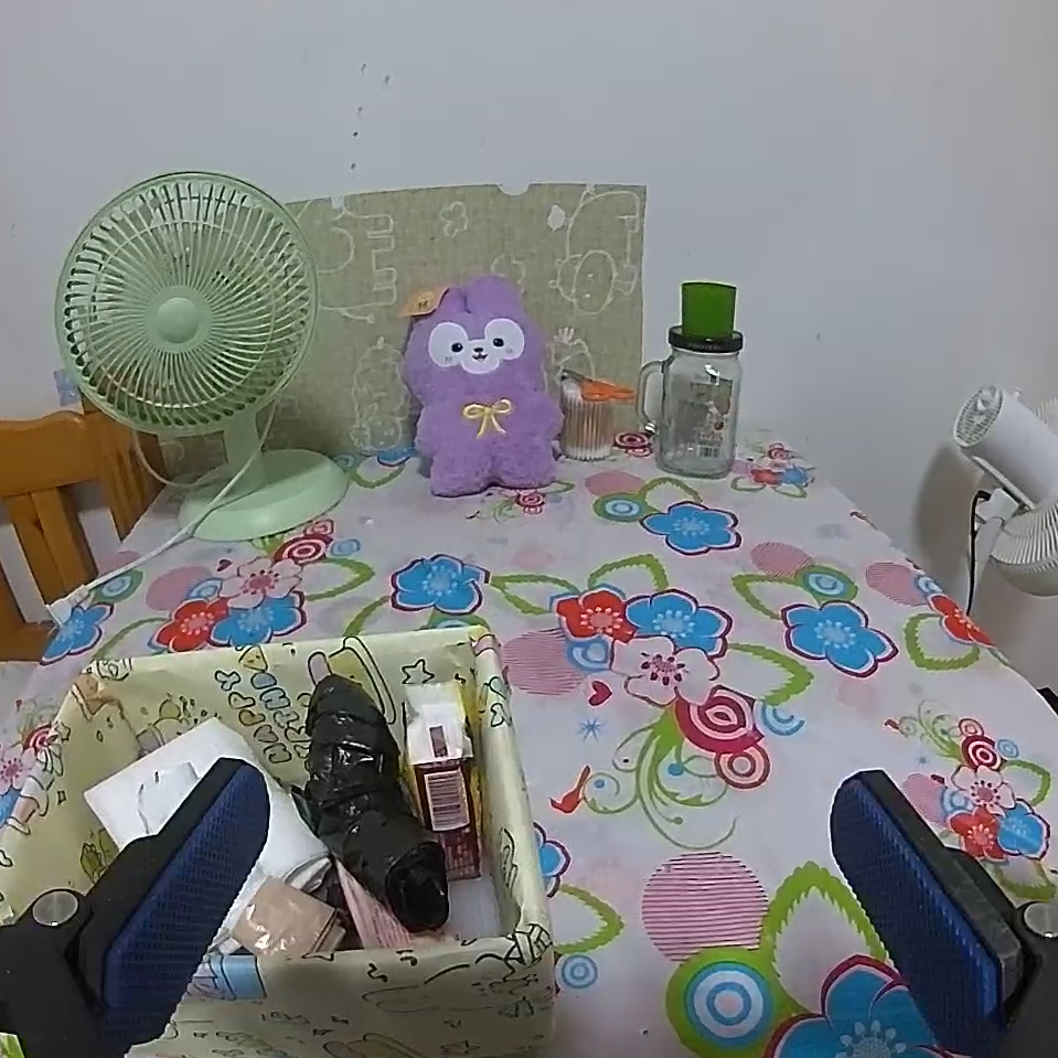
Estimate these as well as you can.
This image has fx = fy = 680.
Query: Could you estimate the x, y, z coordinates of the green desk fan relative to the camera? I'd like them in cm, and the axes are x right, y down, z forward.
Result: (-26.2, -19.7, 41.8)
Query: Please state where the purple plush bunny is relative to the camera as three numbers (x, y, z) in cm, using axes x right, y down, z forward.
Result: (-6.6, -19.6, 60.8)
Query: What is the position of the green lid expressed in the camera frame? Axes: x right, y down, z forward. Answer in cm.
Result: (14.9, -24.5, 58.2)
